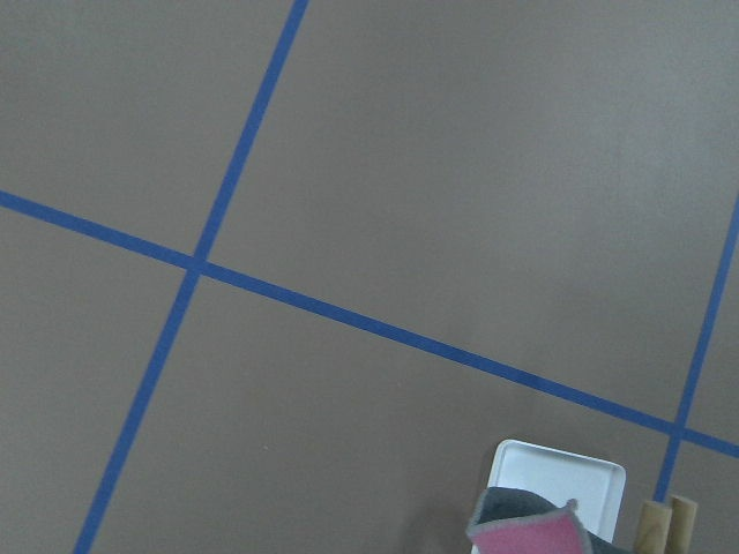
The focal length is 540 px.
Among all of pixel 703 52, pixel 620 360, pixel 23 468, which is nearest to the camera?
pixel 23 468

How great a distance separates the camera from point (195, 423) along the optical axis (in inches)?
14.43

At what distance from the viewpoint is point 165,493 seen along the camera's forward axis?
36.1 cm

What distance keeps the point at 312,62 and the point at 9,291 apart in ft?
0.85

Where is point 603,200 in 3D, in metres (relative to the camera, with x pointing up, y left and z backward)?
(0.064, -0.187, -0.430)

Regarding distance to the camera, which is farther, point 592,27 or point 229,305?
point 592,27

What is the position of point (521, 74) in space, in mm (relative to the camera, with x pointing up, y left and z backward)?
(162, -119, -424)

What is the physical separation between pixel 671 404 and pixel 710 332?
0.07m

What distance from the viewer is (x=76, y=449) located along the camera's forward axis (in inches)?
13.88

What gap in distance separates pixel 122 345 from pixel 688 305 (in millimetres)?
434

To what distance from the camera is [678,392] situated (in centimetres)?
43.2

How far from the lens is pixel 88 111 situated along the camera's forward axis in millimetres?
365

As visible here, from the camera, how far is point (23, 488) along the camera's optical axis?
346 millimetres

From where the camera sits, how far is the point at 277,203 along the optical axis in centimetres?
38.5

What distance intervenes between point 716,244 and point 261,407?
0.39 metres

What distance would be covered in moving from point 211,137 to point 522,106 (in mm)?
238

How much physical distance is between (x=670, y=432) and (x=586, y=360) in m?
0.09

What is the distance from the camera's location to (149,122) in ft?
1.22

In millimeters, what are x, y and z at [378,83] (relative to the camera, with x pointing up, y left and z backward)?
(147, -6, -403)

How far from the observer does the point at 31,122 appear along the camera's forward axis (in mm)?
358

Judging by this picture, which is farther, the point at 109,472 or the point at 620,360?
the point at 620,360

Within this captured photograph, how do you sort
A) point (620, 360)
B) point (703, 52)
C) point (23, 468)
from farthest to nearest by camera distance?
point (703, 52) → point (620, 360) → point (23, 468)

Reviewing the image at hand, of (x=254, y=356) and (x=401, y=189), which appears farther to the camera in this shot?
(x=401, y=189)
